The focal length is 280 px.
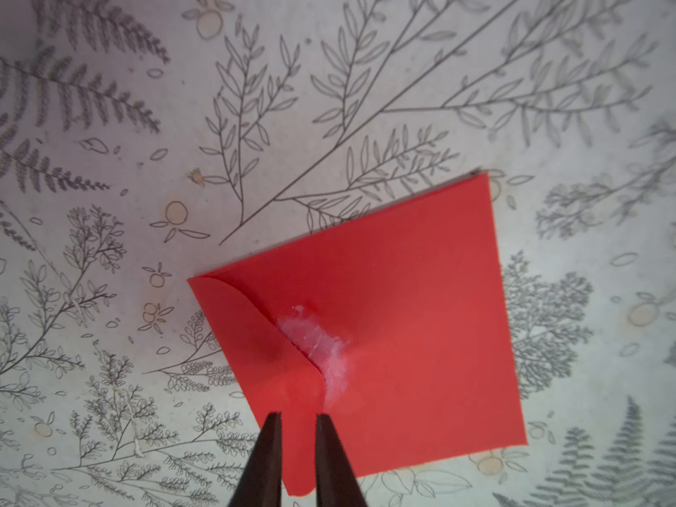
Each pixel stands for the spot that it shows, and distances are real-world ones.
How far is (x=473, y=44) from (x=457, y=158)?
2.8cm

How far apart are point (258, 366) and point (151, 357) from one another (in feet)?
0.15

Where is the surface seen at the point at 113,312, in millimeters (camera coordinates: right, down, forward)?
(-90, 22, 103)

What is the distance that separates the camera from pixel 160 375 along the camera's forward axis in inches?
4.43

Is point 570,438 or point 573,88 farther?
point 570,438

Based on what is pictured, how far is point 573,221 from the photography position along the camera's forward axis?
0.328 feet

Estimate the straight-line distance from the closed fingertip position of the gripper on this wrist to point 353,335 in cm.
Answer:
3.3

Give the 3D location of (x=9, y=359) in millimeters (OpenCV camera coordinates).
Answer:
(-147, 44, 108)

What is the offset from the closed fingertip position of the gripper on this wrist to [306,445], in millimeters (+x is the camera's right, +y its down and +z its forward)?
(-3, 25, 28)

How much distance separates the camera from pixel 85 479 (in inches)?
5.10

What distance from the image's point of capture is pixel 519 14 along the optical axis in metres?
0.08

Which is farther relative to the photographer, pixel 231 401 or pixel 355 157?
pixel 231 401

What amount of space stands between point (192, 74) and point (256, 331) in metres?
0.08

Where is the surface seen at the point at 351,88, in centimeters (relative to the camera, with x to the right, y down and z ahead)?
(0.3, -4.5, 8.6)

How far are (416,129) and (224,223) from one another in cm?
6.8

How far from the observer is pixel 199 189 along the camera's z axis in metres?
0.09

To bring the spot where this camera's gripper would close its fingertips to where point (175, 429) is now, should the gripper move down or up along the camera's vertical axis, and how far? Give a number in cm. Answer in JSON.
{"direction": "down", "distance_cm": 2.3}

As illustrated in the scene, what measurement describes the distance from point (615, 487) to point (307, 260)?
163 mm

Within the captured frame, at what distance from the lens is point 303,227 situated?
97 mm

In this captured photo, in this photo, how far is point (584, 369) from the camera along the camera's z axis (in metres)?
0.12

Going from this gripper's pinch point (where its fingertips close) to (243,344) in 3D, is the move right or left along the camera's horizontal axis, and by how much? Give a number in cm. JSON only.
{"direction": "left", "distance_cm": 2.7}

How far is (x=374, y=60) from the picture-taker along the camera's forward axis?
84 millimetres

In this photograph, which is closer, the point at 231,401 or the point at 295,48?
the point at 295,48

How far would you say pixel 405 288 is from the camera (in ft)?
0.34

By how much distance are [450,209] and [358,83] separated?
46mm
